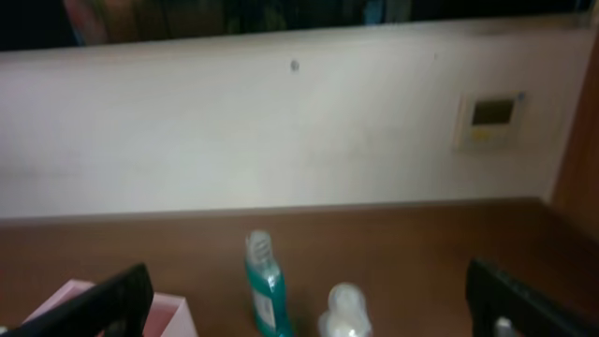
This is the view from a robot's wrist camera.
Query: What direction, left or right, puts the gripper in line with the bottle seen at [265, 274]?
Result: left
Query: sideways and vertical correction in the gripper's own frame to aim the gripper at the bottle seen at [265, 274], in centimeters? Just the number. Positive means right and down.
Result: (-4.0, 20.2)
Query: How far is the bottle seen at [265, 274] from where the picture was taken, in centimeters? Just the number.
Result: 37.1
